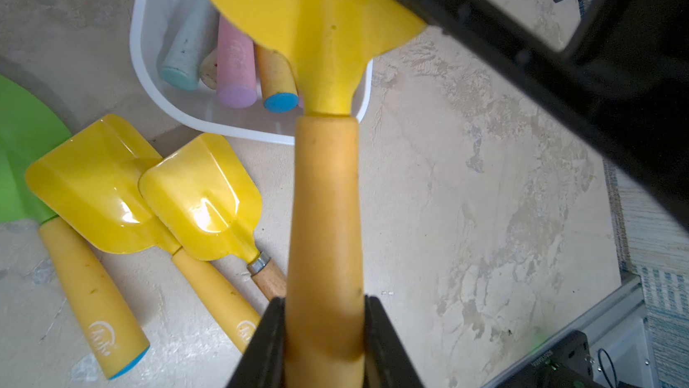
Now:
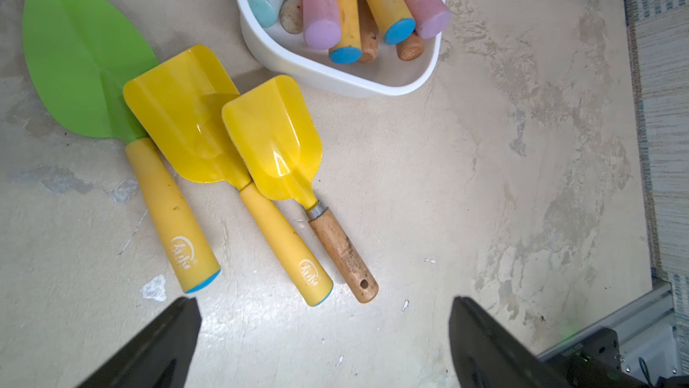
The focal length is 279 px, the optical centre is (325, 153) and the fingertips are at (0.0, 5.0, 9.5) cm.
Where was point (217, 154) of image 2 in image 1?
[146, 219]
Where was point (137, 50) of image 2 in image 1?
[46, 123]
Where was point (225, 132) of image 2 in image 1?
[145, 201]
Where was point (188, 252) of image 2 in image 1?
[108, 338]
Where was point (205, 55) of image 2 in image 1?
[119, 124]
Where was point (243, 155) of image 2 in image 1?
[167, 223]
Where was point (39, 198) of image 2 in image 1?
out of view
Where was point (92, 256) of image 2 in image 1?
[10, 346]
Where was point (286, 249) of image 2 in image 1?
[224, 312]
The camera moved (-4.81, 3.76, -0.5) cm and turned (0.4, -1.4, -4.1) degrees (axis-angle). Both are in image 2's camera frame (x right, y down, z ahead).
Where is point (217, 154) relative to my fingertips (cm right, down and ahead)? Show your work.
In image 1: (146, 219)
Lens distortion: small
With the camera's turn undone = (146, 219) rotated by (-0.4, 1.4, 4.1) degrees = (151, 207)
Parallax in x = 151 − 217 = -66 px
Pixels from centre = 151 − 325 = -174 px
Depth = (focal length × move right − pixels from centre × move ahead) ÷ parallax = (279 × (-4.81) − (-174) × (-0.5)) ÷ (-66) = (-1341.99 − 87) ÷ (-66) = -1428.99 ÷ (-66) = 21.7 cm
Right of the camera = (x − centre x) × depth ÷ focal length = (217 − 325) × 21.7 ÷ 279 = -8.4 cm
Down from the camera = (y − centre y) × depth ÷ focal length = (154 − 153) × 21.7 ÷ 279 = 0.1 cm
From the fingertips = (right, down, depth) − fingertips = (-8.4, 0.1, 21.7) − (0.0, 5.0, 9.5) = (-8.4, -4.9, 12.2) cm
Between the fingers? no
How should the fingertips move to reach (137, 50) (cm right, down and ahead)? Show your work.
In image 1: (46, 123)
Lens distortion: small
With the camera's turn undone = (46, 123) rotated by (-0.4, 1.4, 4.1) degrees = (62, 107)
Parallax in x = 62 − 137 = -75 px
Pixels from centre = 62 − 325 = -263 px
Depth = (focal length × move right − pixels from centre × move ahead) ÷ parallax = (279 × (-4.81) − (-263) × (-0.5)) ÷ (-75) = (-1341.99 − 131.5) ÷ (-75) = -1473.49 ÷ (-75) = 19.6 cm
Right of the camera ≈ -13.3 cm
Down from the camera ≈ -6.8 cm
From the fingertips = (right, down, depth) − fingertips = (-13.3, -6.8, 19.6) − (0.0, 5.0, 9.5) = (-13.3, -11.8, 10.1) cm
Between the fingers? no
